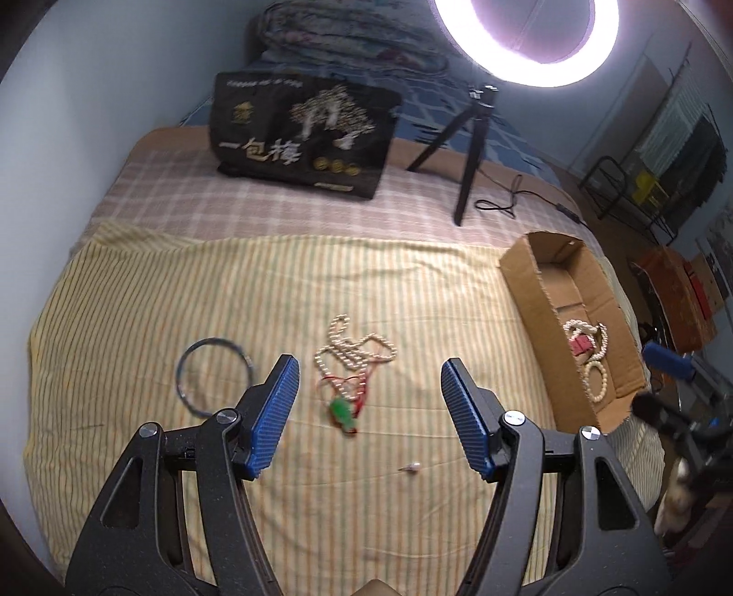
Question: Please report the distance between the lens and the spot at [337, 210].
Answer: 34.1cm

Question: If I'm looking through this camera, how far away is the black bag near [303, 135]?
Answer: 29.9cm

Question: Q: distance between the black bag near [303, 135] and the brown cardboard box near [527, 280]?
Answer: 31.5cm

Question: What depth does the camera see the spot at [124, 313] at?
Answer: 20.6cm

